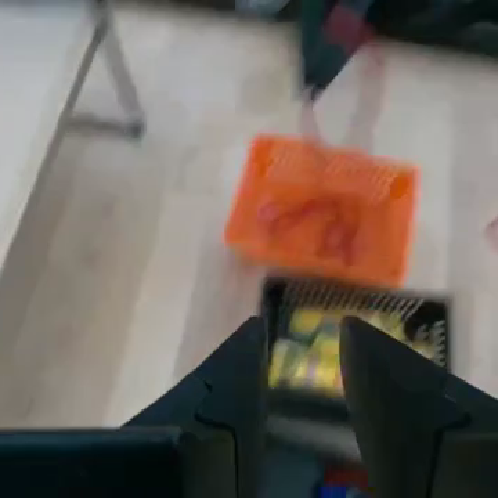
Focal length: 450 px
The correct sideways move for the gripper to avoid the orange basket seen at (x=320, y=222) is to the left.
The displacement taking the orange basket seen at (x=320, y=222) to the black basket seen at (x=289, y=292), expressed in the camera's left/right, up/down and forward/back, is 1.3 inches left, 2.5 inches down and 2.2 inches back.
